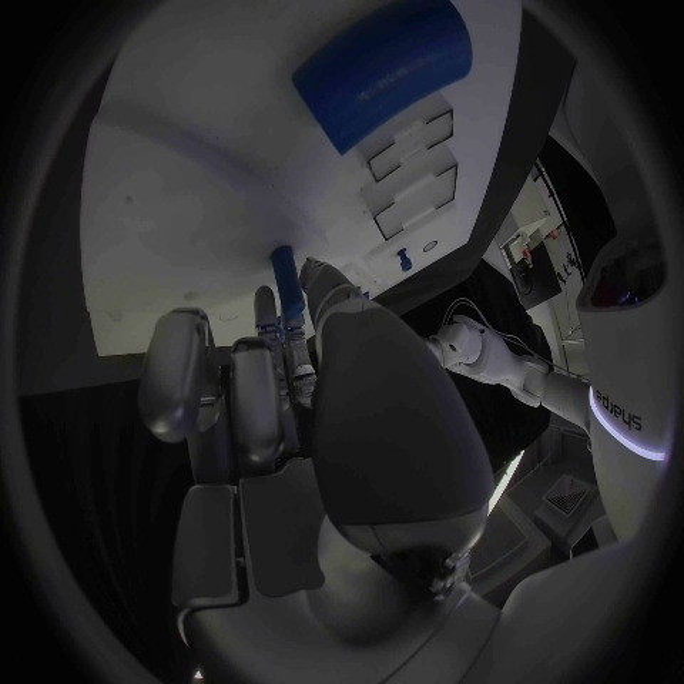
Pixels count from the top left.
Operator: Is distance camera to the blue peg at (285, 275) smaller than 6.4 cm?
Robot: No.
Operator: What's the length of the vector from the spot at (401, 194) to the blue peg at (285, 275), in cm?
Robot: 9.0 cm.
Operator: Range to the spot at (349, 187), in cm?
Robot: 11.4 cm.
Operator: For this photo, is the spot at (456, 207) or the spot at (372, 181) closer to the camera?
Robot: The spot at (372, 181).
Operator: In the actual world, the spot at (228, 151) is how far from the spot at (349, 187), in cm?
Robot: 7.9 cm.
Operator: Which is nearest the camera out of the spot at (228, 151) and the spot at (401, 194)?
Robot: The spot at (228, 151).
Operator: The spot at (394, 252): less than 35 cm from camera?
Robot: Yes.
